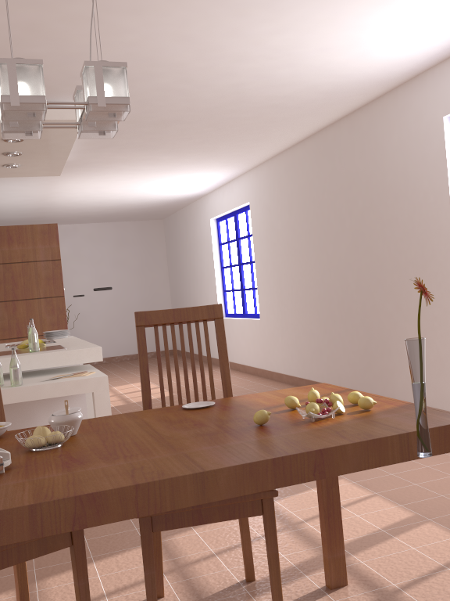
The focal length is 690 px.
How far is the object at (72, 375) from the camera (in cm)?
446.0
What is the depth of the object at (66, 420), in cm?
198.7
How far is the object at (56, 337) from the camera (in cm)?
655.4
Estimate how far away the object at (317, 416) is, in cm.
189.4
